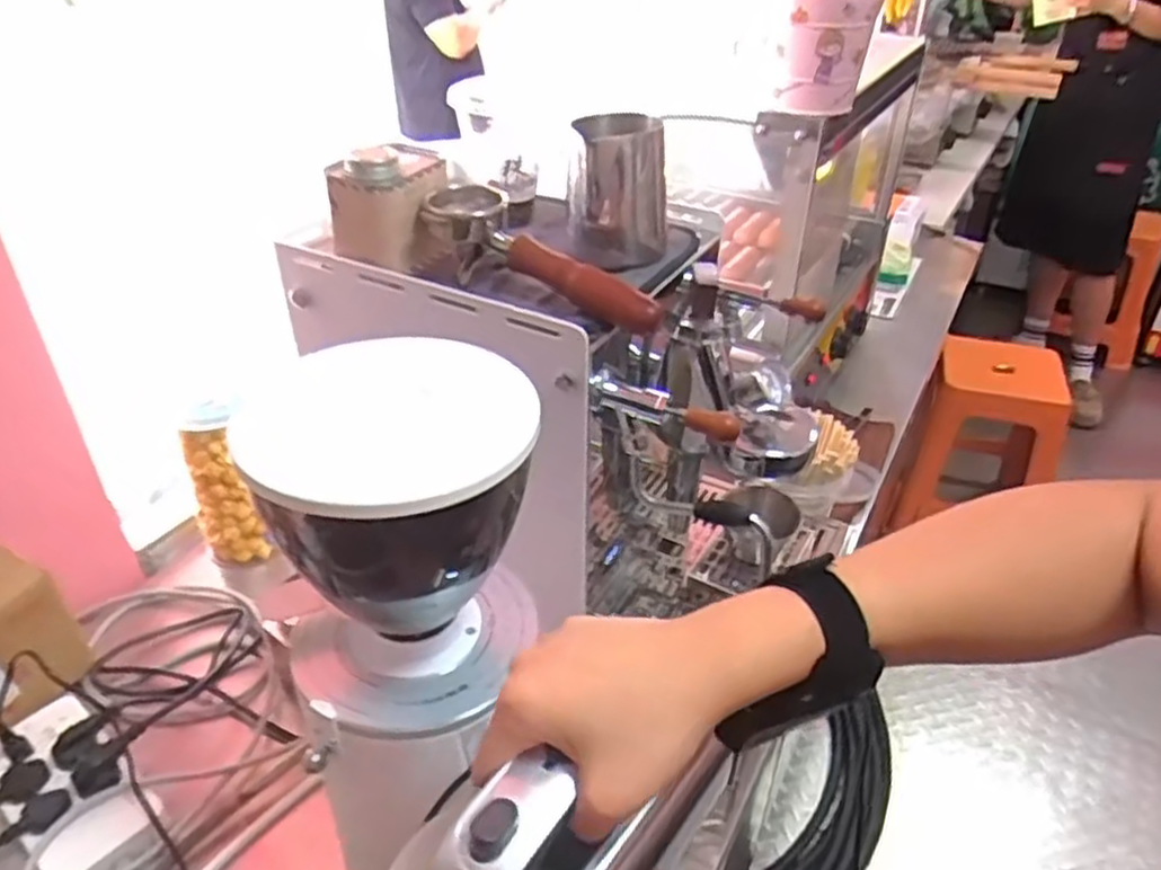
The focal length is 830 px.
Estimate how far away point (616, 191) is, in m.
0.671
